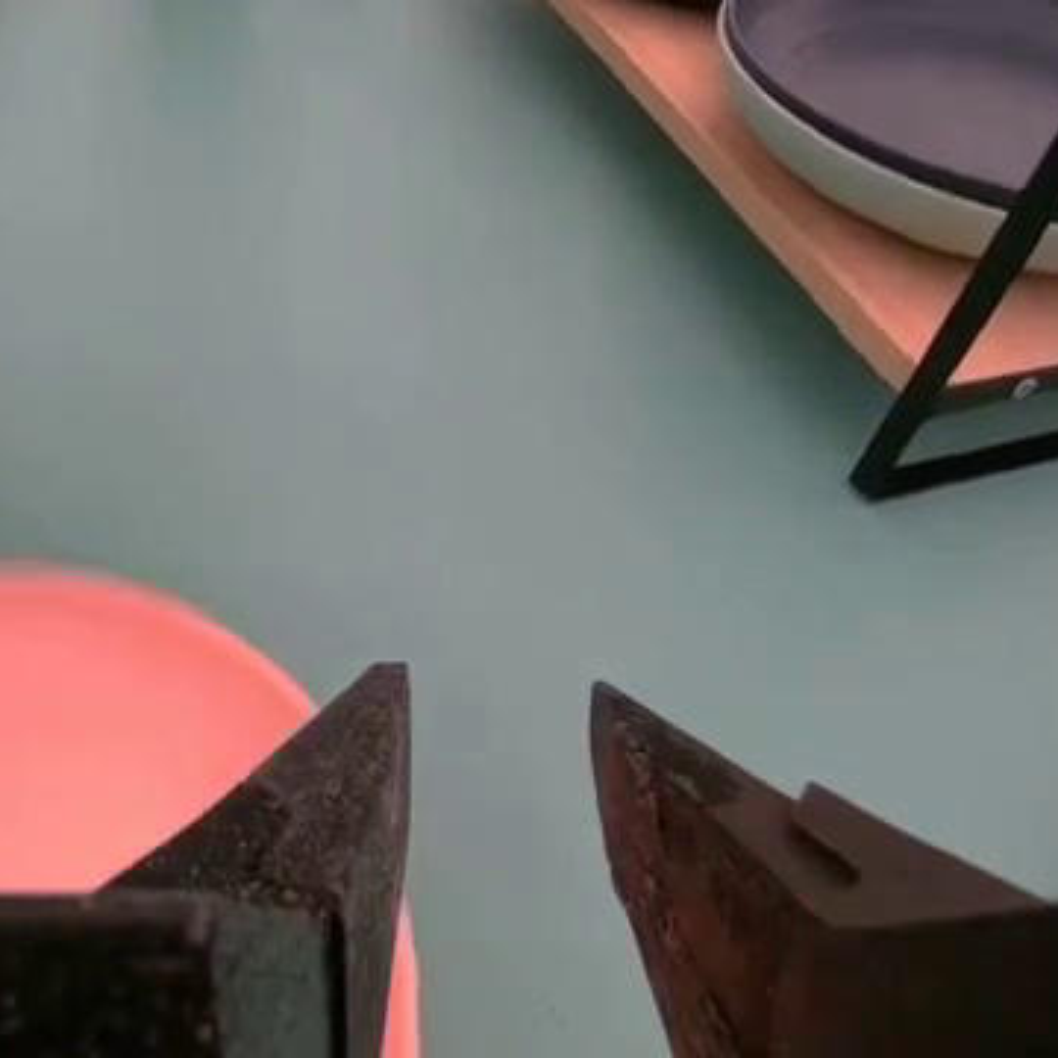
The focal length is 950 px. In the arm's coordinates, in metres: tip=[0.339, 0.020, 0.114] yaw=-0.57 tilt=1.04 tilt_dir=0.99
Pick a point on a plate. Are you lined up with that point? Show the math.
Plate: pixel (10, 733)
Spot straight below the gripper: (437, 976)
Error right in the image ≈ -0.097 m
Error up in the image ≈ 0.046 m
Image right, in the arm's axes = (cos(yaw), sin(yaw)) = (cos(-0.57), sin(-0.57)) = (0.842, -0.540)
Image up, in the arm's axes = (-sin(yaw), cos(yaw)) = (0.540, 0.842)
Move = error right × image right + error up × image up = -0.097 × (0.842, -0.540) + 0.046 × (0.540, 0.842) = (-0.057, 0.091) m
Target = tip + move = (0.339, 0.020) + (-0.057, 0.091) = (0.282, 0.111) m
Length of the move = √((-0.057)² + 0.091²) = 0.107 m
Lined up (within 0.02 m)? 0.107 ≥ 0.02, so no
